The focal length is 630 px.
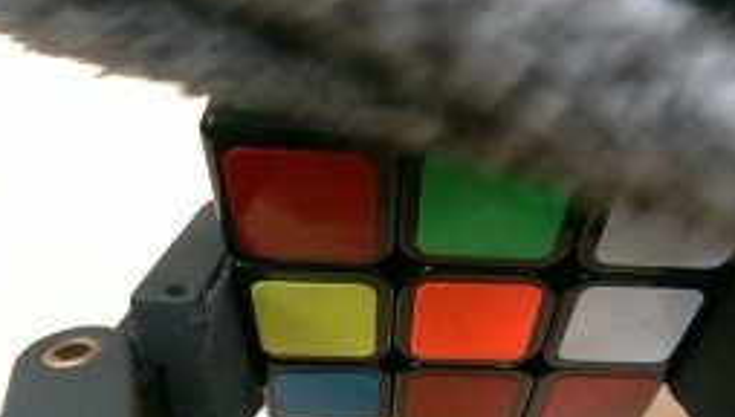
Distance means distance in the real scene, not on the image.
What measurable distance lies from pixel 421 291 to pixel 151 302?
33mm

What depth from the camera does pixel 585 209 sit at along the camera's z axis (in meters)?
0.074

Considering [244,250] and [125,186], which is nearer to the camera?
[244,250]

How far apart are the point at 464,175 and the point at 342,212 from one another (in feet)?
0.050

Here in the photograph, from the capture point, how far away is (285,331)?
0.087 meters

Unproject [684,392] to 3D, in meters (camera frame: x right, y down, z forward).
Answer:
(0.046, 0.027, 0.088)

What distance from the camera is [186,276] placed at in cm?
7.7

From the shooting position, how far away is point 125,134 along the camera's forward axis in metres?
0.264

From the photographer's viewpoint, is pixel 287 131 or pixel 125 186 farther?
pixel 125 186

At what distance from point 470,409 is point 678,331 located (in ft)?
0.106

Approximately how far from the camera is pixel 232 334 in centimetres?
8.3

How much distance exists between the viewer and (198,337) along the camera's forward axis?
0.239 ft

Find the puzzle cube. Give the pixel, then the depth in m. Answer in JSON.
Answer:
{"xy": [458, 314], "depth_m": 0.084}

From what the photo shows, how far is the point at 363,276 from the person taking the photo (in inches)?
3.19

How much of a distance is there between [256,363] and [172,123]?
0.195 meters

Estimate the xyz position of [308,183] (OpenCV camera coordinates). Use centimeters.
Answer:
(-0.7, -0.3, 7.3)

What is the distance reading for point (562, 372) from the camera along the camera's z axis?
3.53 inches

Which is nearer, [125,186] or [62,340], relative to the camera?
[62,340]
